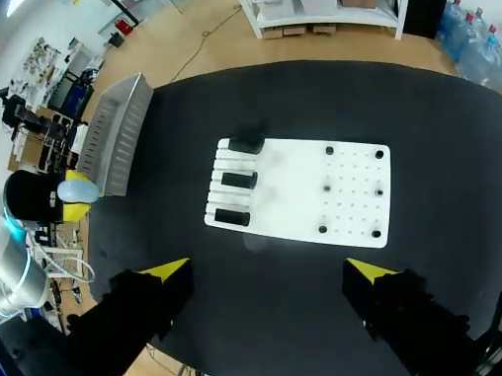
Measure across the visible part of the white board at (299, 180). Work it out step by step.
True size ≈ 15.7 cm
Edges: (295, 240), (302, 140)
Size in pixels = sqrt((302 - 295)^2 + (240 - 140)^2) = 100 px
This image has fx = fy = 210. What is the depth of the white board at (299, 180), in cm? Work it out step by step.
Distance = focal length * true size / size in pixels = 210 * 15.7 / 100 = 33.0 cm
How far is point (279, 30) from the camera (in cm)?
130.6
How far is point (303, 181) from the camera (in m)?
0.318
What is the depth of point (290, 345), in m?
0.276
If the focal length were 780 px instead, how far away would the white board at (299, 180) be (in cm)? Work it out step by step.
Distance = focal length * true size / size in pixels = 780 * 15.7 / 100 = 122.5 cm
